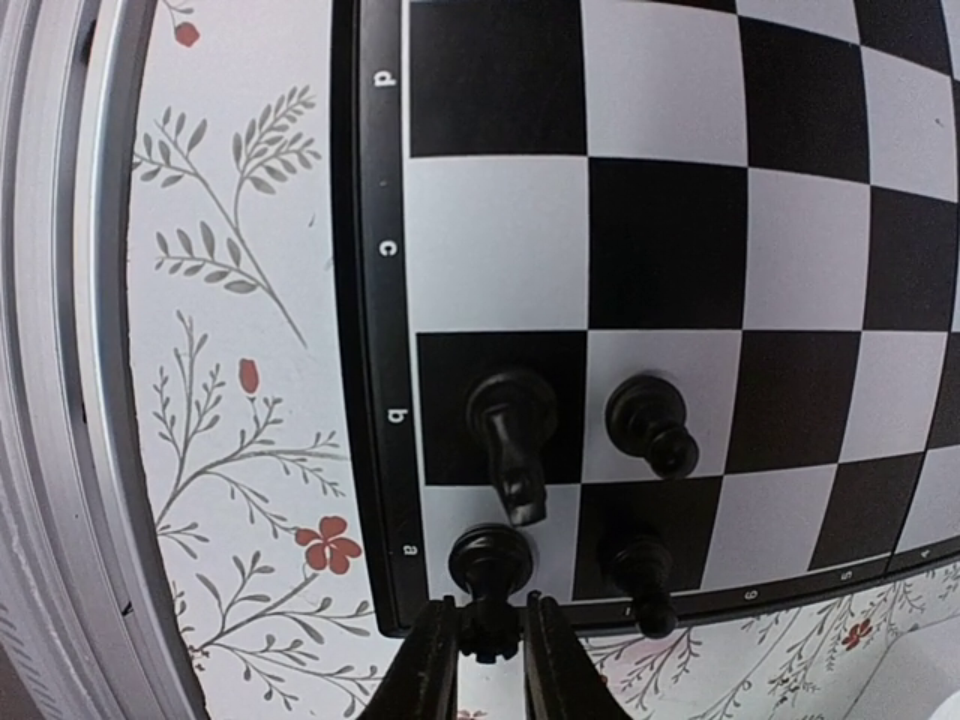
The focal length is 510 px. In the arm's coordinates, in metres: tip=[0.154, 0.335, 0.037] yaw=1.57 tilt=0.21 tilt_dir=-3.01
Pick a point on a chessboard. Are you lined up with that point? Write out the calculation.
Chessboard: at (695, 194)
Where the gripper would land: (491, 539)
Error right in the picture ≈ 0.040 m
Error up in the picture ≈ 0.081 m
Picture right, in the arm's axes = (cos(yaw), sin(yaw)) = (cos(1.57), sin(1.57)) = (0.001, 1.000)
Picture up, in the arm's axes = (-sin(yaw), cos(yaw)) = (-1.000, 0.001)
Move = error right * picture right + error up * picture up = 0.040 * (0.001, 1.000) + 0.081 * (-1.000, 0.001) = (-0.081, 0.040) m
Target = tip + move = (0.154, 0.335) + (-0.081, 0.040) = (0.073, 0.375) m
Distance to move = sqrt((-0.081)^2 + 0.040^2) = 0.090 m
Lined up (within 0.02 m)? 0.090 >= 0.02, so no
